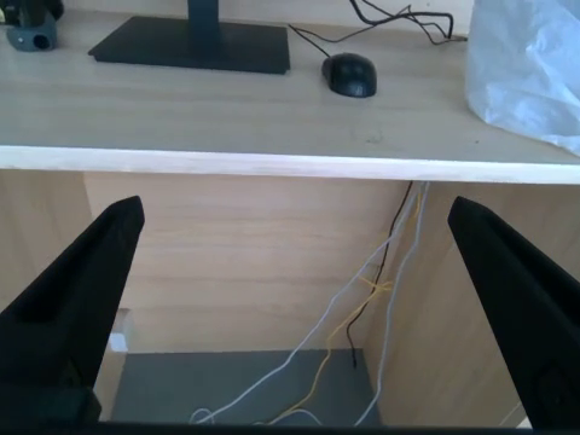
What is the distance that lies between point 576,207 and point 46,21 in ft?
2.258

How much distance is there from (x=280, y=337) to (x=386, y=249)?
16.32 inches

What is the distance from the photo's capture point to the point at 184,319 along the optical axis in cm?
104.6

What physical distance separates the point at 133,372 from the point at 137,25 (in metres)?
0.907

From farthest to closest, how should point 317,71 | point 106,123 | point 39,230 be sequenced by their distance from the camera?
point 39,230, point 317,71, point 106,123

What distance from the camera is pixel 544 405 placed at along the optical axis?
3.41 inches

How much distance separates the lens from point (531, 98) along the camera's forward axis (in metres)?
0.363

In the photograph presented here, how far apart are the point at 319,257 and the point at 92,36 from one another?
0.676 m

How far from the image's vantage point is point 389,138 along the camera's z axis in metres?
0.333

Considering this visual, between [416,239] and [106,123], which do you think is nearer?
[106,123]

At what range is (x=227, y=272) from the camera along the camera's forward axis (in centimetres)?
96.6

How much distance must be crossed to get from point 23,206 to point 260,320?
0.690m

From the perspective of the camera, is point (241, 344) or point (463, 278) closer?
point (463, 278)

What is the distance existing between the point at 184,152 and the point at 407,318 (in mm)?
816

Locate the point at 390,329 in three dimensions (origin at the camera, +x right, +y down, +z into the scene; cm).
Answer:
(25.8, 29.6, 103.9)

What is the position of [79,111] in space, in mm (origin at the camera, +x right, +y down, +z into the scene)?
(-176, -87, 312)

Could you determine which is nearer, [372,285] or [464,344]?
[464,344]

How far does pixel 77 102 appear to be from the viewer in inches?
12.91

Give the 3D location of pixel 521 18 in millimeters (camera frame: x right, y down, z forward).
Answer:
(211, -182, 373)

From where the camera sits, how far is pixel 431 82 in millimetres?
475

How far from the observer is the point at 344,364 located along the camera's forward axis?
1156mm

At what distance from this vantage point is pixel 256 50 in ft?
1.579

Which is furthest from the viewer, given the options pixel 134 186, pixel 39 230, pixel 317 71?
pixel 134 186
